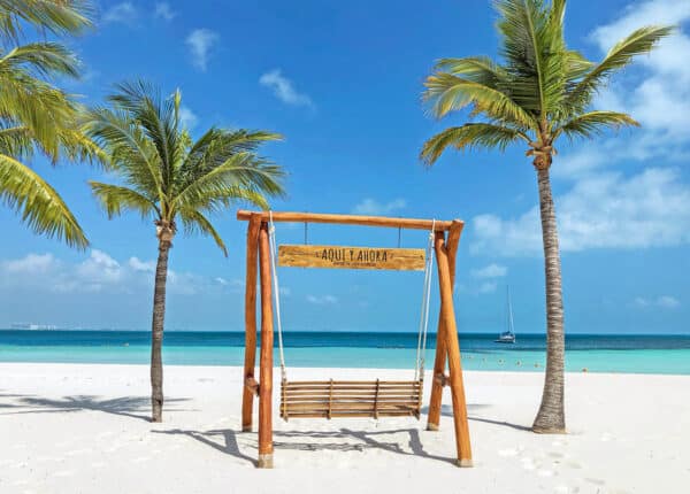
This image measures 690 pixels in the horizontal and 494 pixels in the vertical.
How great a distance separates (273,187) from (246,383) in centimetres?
326

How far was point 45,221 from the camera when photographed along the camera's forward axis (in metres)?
7.05

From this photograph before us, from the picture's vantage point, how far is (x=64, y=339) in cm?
7912

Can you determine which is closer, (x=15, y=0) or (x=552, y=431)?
(x=15, y=0)

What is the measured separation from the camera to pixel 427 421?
8156 mm

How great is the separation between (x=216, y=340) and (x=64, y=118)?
75101mm

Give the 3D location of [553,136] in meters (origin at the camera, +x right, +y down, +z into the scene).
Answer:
(3.07, -1.63, 7.98)

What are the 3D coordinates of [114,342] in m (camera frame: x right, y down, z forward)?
(-28.84, 12.01, 67.81)

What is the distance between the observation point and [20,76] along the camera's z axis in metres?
6.86

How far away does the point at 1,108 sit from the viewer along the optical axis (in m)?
6.84

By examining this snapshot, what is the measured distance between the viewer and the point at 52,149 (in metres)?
6.57

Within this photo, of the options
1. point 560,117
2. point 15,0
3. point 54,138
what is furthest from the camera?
point 560,117

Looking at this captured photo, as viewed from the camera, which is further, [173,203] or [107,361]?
[107,361]

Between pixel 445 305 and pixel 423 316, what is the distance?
0.60m

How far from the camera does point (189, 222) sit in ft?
32.0

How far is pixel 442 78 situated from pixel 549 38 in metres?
1.52

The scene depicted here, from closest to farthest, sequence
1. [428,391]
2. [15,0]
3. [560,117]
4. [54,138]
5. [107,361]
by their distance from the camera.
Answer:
[15,0] < [54,138] < [560,117] < [428,391] < [107,361]

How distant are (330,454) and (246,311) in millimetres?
2063

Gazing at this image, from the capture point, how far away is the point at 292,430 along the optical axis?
7723mm

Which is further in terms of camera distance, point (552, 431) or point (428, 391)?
point (428, 391)

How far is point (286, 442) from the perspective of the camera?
22.7 ft

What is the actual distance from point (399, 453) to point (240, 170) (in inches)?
183

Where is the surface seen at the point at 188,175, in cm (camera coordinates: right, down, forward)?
(-246, -113, 851)
